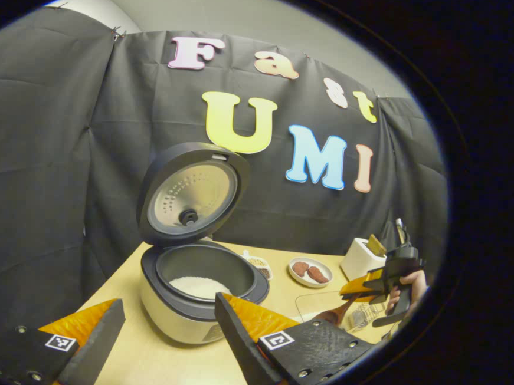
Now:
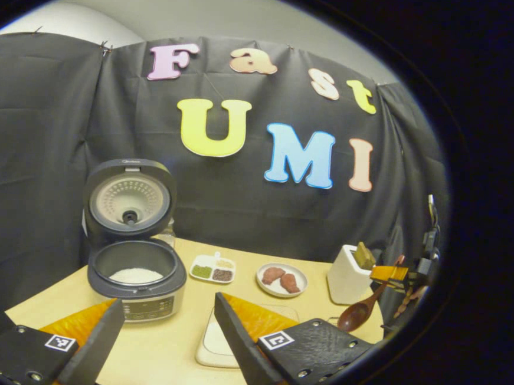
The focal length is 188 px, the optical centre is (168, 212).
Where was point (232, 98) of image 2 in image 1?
[258, 97]
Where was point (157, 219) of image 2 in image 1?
[212, 219]
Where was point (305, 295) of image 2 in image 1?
[331, 285]
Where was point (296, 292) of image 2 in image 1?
[325, 282]
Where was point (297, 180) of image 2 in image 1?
[315, 180]
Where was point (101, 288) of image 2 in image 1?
[188, 311]
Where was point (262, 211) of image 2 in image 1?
[284, 209]
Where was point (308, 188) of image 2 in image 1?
[323, 189]
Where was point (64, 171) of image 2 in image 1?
[66, 161]
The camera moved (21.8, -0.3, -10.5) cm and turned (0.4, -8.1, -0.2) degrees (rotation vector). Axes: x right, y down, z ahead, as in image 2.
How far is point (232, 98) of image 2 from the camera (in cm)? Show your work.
Same point in image 1: (258, 97)
Lens distortion: too large to triangulate
Depth by eye ~ 71.3 cm
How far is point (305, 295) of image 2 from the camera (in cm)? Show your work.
Same point in image 1: (331, 285)
Lens distortion: too large to triangulate
Depth by eye ~ 49.5 cm
